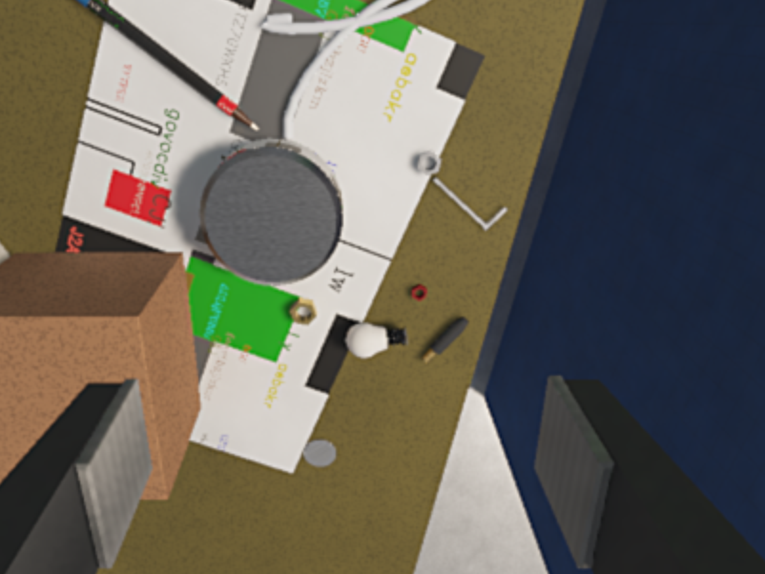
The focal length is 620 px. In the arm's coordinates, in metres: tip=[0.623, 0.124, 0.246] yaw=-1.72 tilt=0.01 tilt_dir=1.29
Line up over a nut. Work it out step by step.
Nut: at (428, 170)
Where the gripper would land: (343, 125)
Offset right in the picture ≈ 0.051 m
Offset up in the picture ≈ -0.026 m
Picture right, in the arm's axes = (cos(yaw), sin(yaw)) = (cos(-1.72), sin(-1.72)) = (-0.149, -0.989)
Picture up, in the arm's axes = (-sin(yaw), cos(yaw)) = (0.989, -0.149)
Move = offset right * picture right + offset up * picture up = 0.051 * (-0.149, -0.989) + (-0.026) * (0.989, -0.149) = (-0.033, -0.047) m
Target = tip + move = (0.623, 0.124) + (-0.033, -0.047) = (0.590, 0.077) m
Length of the move = sqrt((-0.033)^2 + (-0.047)^2) = 0.057 m
Lined up before moving (within 0.02 m)? 0.057 >= 0.02, so no
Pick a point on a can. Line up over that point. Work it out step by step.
Can: at (271, 212)
Where the gripper would land: (343, 125)
Offset right in the picture ≈ -0.042 m
Offset up in the picture ≈ -0.044 m
Picture right, in the arm's axes = (cos(yaw), sin(yaw)) = (cos(-1.72), sin(-1.72)) = (-0.149, -0.989)
Picture up, in the arm's axes = (-sin(yaw), cos(yaw)) = (0.989, -0.149)
Move = offset right * picture right + offset up * picture up = -0.042 * (-0.149, -0.989) + (-0.044) * (0.989, -0.149) = (-0.037, 0.048) m
Target = tip + move = (0.623, 0.124) + (-0.037, 0.048) = (0.586, 0.172) m
Length of the move = sqrt((-0.037)^2 + 0.048^2) = 0.061 m
Lined up before moving (within 0.02 m)? 0.061 >= 0.02, so no
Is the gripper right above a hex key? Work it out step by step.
Hex key: at (462, 205)
Where the gripper would land: (343, 125)
Offset right in the picture ≈ 0.075 m
Offset up in the picture ≈ -0.048 m
Picture right, in the arm's axes = (cos(yaw), sin(yaw)) = (cos(-1.72), sin(-1.72)) = (-0.149, -0.989)
Picture up, in the arm's axes = (-sin(yaw), cos(yaw)) = (0.989, -0.149)
Move = offset right * picture right + offset up * picture up = 0.075 * (-0.149, -0.989) + (-0.048) * (0.989, -0.149) = (-0.059, -0.067) m
Target = tip + move = (0.623, 0.124) + (-0.059, -0.067) = (0.564, 0.057) m
Length of the move = sqrt((-0.059)^2 + (-0.067)^2) = 0.089 m
Lined up (within 0.02 m)? 0.089 >= 0.02, so no
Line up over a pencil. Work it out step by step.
Pencil: at (157, 52)
Where the gripper would land: (343, 125)
Offset right in the picture ≈ -0.105 m
Offset up in the picture ≈ 0.043 m
Picture right, in the arm's axes = (cos(yaw), sin(yaw)) = (cos(-1.72), sin(-1.72)) = (-0.149, -0.989)
Picture up, in the arm's axes = (-sin(yaw), cos(yaw)) = (0.989, -0.149)
Move = offset right * picture right + offset up * picture up = -0.105 * (-0.149, -0.989) + 0.043 * (0.989, -0.149) = (0.058, 0.097) m
Target = tip + move = (0.623, 0.124) + (0.058, 0.097) = (0.681, 0.221) m
Length of the move = sqrt(0.058^2 + 0.097^2) = 0.113 m
Lined up before moving (within 0.02 m)? 0.113 >= 0.02, so no
